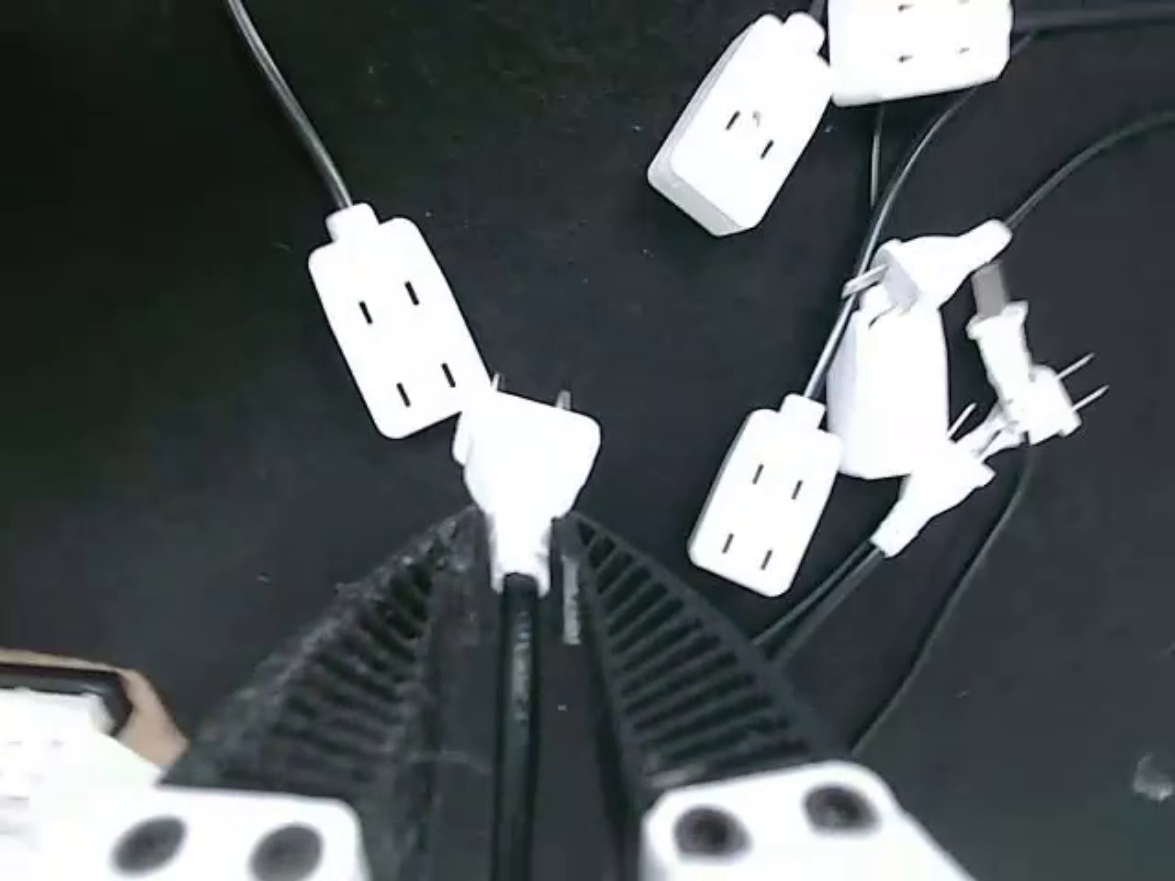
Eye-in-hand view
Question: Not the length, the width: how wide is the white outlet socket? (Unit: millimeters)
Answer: 30 millimeters

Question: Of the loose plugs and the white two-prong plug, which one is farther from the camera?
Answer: the loose plugs

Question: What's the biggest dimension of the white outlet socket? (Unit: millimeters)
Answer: 56 millimeters

